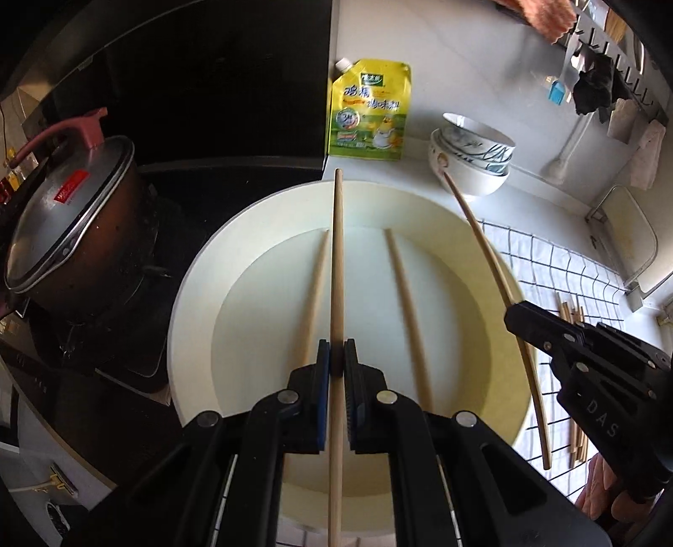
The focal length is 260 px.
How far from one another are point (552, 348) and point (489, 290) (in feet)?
0.439

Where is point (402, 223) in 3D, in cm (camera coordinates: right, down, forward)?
(7.1, -6.3, 26.5)

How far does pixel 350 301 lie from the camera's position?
234 mm

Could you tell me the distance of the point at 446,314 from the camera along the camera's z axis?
234 millimetres

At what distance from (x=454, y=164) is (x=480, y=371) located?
0.867ft

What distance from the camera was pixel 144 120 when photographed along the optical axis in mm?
285

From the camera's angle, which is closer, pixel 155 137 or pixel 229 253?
pixel 229 253

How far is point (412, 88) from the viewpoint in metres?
0.311

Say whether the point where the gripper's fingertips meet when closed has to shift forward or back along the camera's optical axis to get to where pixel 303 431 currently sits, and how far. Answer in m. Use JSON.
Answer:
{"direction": "back", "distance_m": 0.063}

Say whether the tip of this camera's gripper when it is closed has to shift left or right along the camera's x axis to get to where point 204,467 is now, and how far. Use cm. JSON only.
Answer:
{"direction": "left", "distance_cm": 3.3}

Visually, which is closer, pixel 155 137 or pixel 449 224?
pixel 449 224

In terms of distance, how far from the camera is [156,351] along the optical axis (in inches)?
8.27

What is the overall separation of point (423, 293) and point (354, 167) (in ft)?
0.811

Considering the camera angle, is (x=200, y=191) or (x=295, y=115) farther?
(x=200, y=191)

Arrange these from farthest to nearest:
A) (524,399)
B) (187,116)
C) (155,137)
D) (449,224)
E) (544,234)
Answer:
(544,234), (155,137), (187,116), (449,224), (524,399)

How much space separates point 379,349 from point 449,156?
27.2cm

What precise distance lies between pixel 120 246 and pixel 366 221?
24.3 cm

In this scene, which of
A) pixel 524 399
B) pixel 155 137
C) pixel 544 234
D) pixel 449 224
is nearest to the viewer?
pixel 524 399

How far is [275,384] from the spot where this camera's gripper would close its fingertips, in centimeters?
9.1

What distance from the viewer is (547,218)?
1.254 feet

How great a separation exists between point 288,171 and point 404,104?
215mm

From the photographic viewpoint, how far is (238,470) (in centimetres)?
4.6

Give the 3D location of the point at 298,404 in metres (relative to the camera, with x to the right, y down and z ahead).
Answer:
(-0.012, 0.039, 0.074)

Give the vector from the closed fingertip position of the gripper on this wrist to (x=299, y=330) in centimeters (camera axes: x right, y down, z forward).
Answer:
(-3.1, 0.6, 8.6)

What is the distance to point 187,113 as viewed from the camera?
290 millimetres

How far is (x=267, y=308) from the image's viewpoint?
0.736 ft

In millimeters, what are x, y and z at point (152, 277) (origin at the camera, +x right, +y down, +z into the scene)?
(-183, -5, 210)
